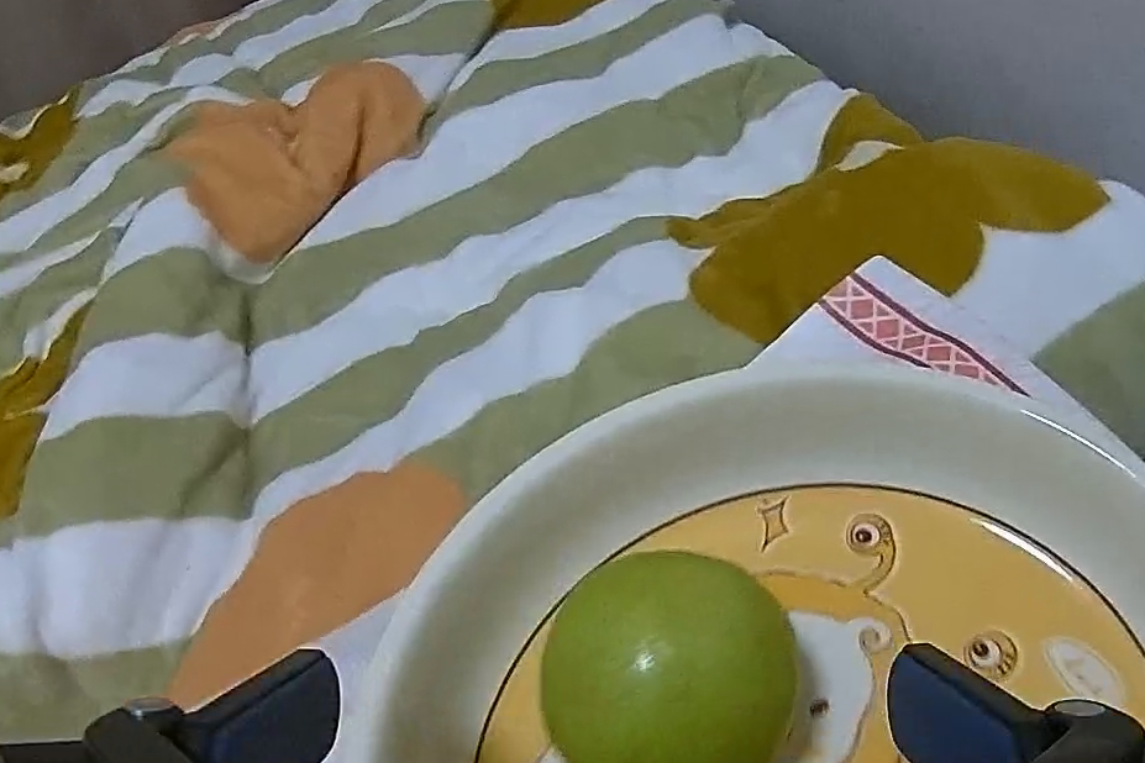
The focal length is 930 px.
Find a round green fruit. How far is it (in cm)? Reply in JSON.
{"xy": [667, 662], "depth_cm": 16.6}
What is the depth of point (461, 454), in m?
0.440
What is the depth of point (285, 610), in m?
0.397
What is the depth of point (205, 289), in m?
0.575
